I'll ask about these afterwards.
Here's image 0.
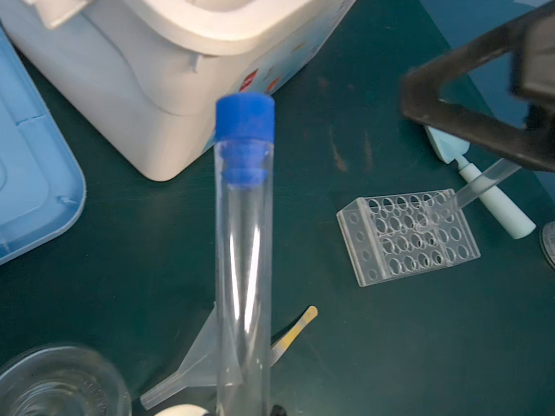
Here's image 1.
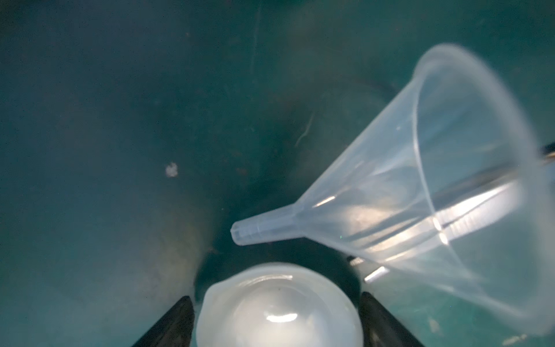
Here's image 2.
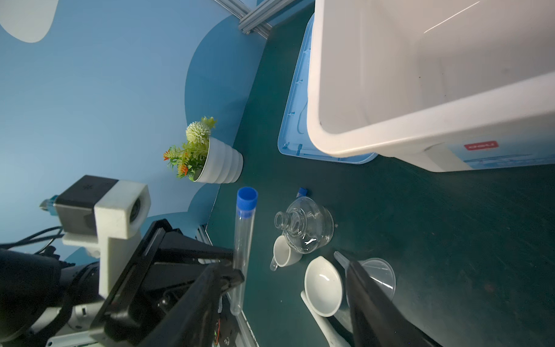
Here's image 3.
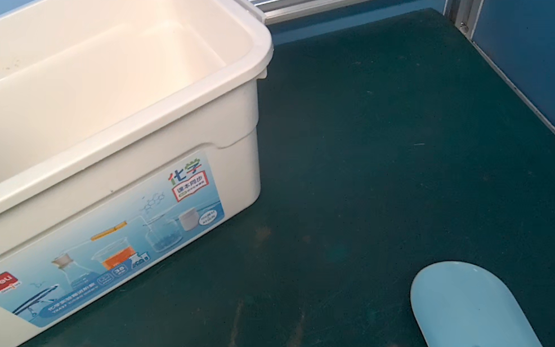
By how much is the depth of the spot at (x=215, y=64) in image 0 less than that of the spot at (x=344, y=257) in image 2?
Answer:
13.5 cm.
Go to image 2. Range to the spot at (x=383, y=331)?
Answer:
Approx. 6.8 cm.
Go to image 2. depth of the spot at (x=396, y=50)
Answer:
Approx. 23.6 cm.
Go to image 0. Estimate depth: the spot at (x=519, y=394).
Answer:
Approx. 37.2 cm.
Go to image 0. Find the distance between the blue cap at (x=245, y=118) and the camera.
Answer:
Approx. 8.5 cm.
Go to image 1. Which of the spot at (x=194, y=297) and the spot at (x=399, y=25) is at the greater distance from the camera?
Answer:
The spot at (x=194, y=297).
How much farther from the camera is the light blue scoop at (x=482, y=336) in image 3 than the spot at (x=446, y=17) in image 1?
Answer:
23.1 cm.
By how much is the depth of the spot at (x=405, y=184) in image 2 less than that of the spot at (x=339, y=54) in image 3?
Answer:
25.7 cm.
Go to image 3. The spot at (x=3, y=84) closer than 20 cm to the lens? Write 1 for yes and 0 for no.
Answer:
0
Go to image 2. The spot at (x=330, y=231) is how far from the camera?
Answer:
Approx. 31.8 cm.
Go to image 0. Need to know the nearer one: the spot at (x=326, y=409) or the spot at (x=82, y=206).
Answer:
The spot at (x=82, y=206).
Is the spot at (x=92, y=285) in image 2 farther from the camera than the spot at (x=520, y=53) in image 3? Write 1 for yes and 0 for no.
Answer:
0
